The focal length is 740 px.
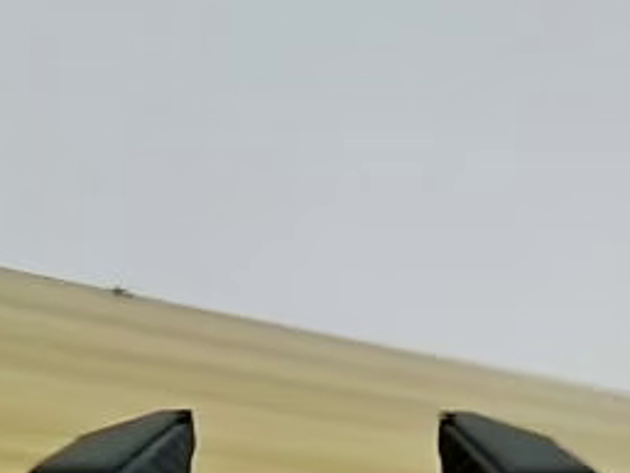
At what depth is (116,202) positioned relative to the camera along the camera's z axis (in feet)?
1.868

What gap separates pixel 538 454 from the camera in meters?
0.074

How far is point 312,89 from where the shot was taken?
58.1cm

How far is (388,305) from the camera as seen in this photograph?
25.13 inches

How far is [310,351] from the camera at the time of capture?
606 millimetres

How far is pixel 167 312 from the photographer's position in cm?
59.5
